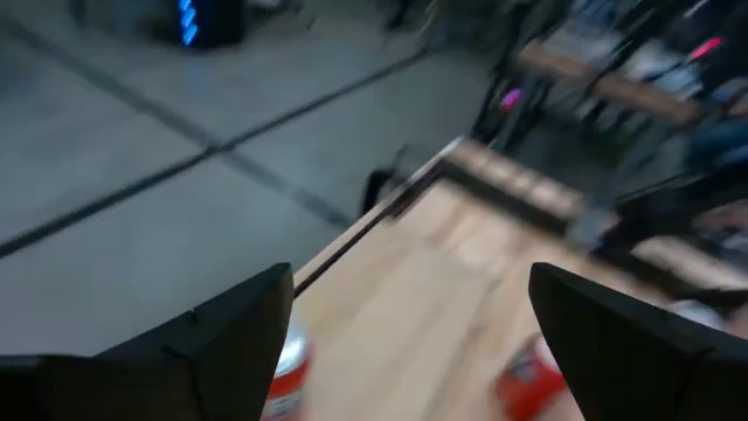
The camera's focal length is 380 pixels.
The can at (284,402) — how far ahead of the fingertips along the approach axis? Reply in plain English. -> That'd be 6 inches.
The can at (284,402) sits on which side of the fingers, left or right? Reply in plain English. -> Easy: left.
distance from fingertips to the red canned beverage at (528,386)? Reply in plain English. -> approx 14 inches
Looking through the gripper camera, what's the vertical distance between the gripper's aim line and the can at (284,402)? Reply in plain English. -> Move 8 inches down.
